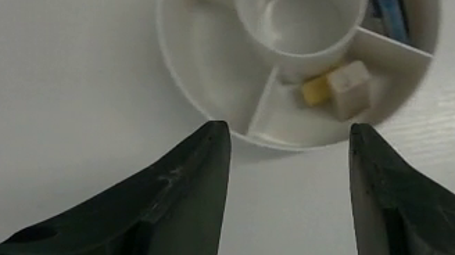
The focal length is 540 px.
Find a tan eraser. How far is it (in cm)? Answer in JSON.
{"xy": [348, 81], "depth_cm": 28.4}
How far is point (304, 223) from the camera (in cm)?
35.2
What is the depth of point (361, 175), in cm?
11.1
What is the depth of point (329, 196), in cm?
35.5
